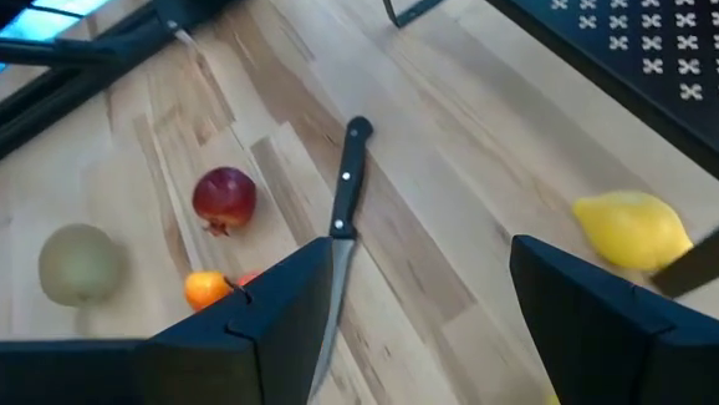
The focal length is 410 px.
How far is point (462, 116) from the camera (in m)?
0.33
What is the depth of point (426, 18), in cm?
38.4
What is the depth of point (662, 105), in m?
0.14
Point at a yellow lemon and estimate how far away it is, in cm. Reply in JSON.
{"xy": [630, 229], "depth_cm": 22.4}
